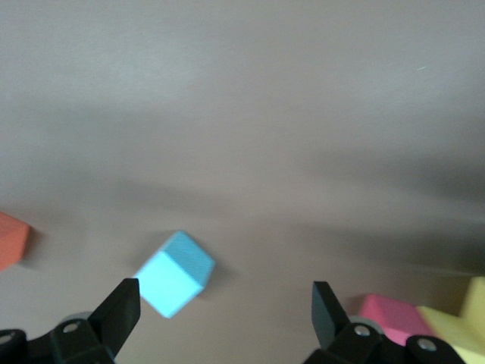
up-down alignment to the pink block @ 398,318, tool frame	Down 9.7 cm
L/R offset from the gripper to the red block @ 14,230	Left 28.1 cm
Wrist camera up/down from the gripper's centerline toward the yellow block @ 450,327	Down
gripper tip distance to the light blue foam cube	16.6 cm
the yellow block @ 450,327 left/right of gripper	Right
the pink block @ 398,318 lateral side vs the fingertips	Right
